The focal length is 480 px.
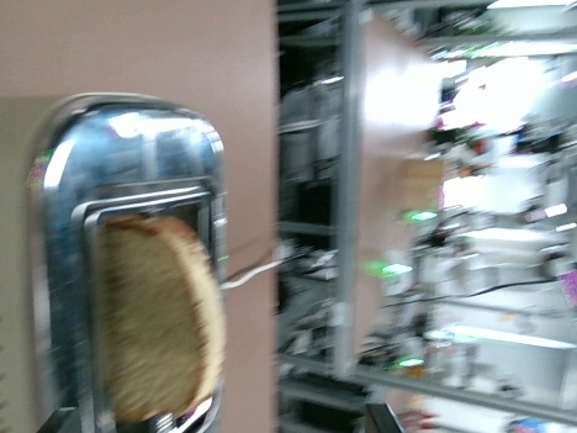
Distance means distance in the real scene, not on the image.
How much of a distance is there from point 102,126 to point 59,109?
19mm

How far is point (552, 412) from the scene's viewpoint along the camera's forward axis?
1410 mm

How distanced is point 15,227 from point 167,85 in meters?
0.383

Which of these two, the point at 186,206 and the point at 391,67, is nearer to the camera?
the point at 186,206

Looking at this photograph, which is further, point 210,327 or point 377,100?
point 377,100

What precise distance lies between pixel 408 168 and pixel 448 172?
0.169 m

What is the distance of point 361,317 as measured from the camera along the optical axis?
169.3cm

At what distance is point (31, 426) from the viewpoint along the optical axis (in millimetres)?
185

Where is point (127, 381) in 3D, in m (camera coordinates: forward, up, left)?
(0.225, -0.081, 0.079)

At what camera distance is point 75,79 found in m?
0.406

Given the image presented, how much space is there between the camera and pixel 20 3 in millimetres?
351

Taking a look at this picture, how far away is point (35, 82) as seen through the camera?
0.368 m

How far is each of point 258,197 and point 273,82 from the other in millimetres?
191

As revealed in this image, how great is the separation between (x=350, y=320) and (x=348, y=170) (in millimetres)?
491

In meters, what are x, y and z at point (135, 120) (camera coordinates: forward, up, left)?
(0.221, 0.045, 0.072)

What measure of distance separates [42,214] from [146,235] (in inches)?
1.97

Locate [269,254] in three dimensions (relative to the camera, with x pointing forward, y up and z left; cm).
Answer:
(83.5, -6.7, 3.4)

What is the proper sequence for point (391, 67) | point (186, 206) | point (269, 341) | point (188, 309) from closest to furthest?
point (188, 309) < point (186, 206) < point (269, 341) < point (391, 67)

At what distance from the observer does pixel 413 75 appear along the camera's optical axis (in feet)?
6.945

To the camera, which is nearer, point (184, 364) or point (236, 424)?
point (184, 364)

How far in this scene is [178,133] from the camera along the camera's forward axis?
0.831ft

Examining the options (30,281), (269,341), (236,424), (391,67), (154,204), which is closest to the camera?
(30,281)

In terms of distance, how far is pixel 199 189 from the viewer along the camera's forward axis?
0.920 ft
